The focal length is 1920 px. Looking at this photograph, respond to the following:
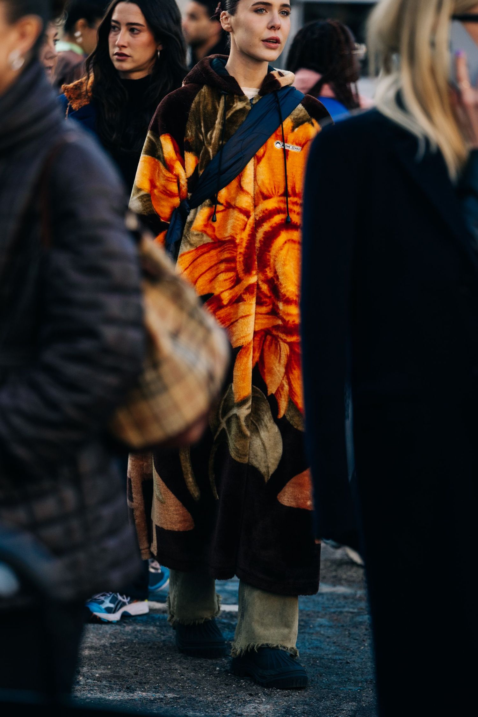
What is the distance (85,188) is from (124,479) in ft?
17.6

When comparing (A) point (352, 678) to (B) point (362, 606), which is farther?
(B) point (362, 606)

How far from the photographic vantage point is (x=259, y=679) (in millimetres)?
6608

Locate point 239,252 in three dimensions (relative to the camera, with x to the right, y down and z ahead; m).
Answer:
(0.00, -0.37, 6.72)

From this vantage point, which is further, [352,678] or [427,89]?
[352,678]

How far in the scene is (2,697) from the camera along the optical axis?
270 centimetres

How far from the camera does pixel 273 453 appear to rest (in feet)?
22.1

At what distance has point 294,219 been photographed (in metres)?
6.76

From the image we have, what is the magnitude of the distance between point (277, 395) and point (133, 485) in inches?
34.4

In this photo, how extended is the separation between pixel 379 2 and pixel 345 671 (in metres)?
3.65

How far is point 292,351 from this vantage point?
6.72m

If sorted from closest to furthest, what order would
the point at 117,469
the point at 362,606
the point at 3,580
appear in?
the point at 3,580 → the point at 117,469 → the point at 362,606

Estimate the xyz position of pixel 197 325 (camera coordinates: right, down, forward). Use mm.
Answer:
(-66, -53, 3083)

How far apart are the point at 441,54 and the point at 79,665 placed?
3.69 meters

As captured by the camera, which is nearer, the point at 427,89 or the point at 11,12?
the point at 11,12

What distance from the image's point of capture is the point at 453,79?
361 centimetres

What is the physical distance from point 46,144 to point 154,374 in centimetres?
39

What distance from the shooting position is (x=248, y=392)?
669cm

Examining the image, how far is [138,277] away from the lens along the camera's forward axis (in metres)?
2.88

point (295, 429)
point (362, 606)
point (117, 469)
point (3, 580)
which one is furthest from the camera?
point (362, 606)

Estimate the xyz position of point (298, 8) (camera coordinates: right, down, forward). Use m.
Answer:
(0.65, -3.84, 21.08)

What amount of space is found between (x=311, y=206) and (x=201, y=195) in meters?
3.04

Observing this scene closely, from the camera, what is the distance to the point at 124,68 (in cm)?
829
